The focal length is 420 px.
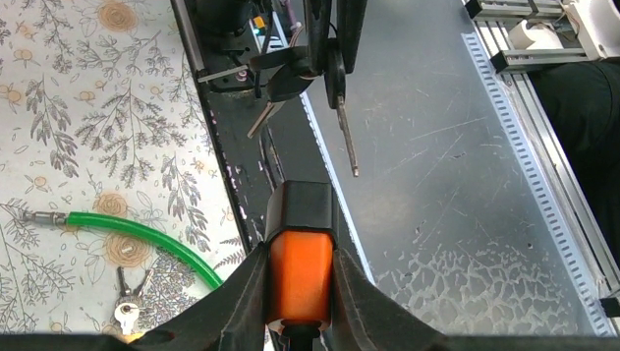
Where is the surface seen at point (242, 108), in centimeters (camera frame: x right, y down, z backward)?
(-7.9, -7.7, -49.7)

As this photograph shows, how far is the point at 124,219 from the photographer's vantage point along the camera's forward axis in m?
0.390

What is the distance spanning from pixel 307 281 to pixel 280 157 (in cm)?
37.8

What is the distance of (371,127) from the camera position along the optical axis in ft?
1.862

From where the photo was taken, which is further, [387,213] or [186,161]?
[387,213]

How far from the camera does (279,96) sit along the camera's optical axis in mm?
181

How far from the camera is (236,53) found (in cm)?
51.3

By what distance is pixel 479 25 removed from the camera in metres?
0.758

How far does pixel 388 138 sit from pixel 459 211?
0.140 meters

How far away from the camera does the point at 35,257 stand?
357 mm

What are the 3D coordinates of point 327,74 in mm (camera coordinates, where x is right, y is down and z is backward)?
(6, -36, -155)

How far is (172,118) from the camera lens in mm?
457

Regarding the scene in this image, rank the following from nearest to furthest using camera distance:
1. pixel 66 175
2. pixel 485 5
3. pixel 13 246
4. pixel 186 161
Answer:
pixel 13 246, pixel 66 175, pixel 186 161, pixel 485 5

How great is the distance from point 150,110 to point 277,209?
36.7 cm

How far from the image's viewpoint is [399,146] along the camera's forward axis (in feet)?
1.889

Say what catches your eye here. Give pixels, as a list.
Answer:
- key (344,124)

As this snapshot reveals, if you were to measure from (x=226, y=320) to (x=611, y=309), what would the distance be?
730mm

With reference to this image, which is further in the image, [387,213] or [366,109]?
[366,109]
